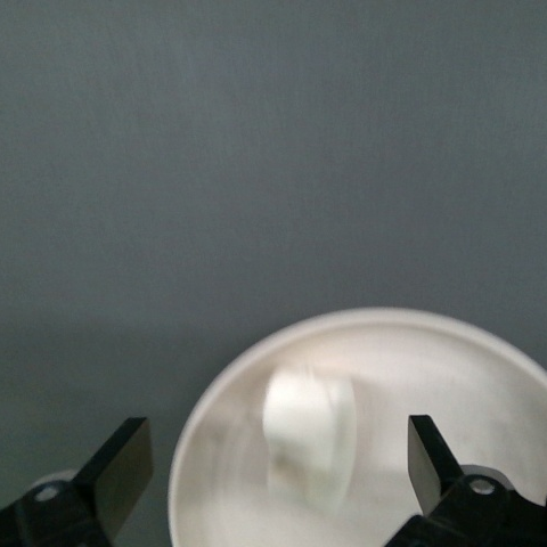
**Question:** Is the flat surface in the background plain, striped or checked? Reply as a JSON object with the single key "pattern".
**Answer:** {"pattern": "plain"}

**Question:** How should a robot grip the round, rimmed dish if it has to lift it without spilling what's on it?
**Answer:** By the rim, keeping it level

**Question:** Tell me how much farther the gripper must advance to line up with the spot at [308, 430].
**Answer:** about 4.3 centimetres

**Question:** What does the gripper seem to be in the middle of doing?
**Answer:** Picking up or placing a pale object

**Question:** In which direction and by how much should the end effector translate sideways to align with the spot at [308, 430]?
**Answer:** right by 1.0 centimetres

